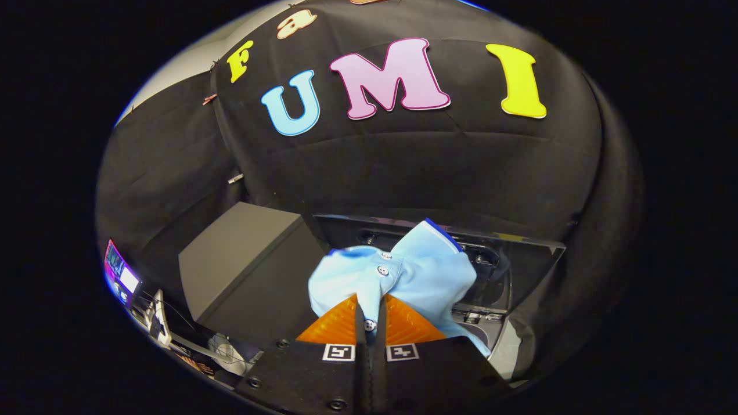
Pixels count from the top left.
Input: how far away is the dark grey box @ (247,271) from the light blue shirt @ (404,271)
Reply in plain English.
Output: roughly 250 millimeters
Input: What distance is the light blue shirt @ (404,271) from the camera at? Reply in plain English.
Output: The light blue shirt @ (404,271) sits about 141 millimeters away.
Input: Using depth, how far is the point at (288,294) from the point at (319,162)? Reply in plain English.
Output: ~659 millimeters
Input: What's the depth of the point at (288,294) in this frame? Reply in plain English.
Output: Approximately 308 millimeters.
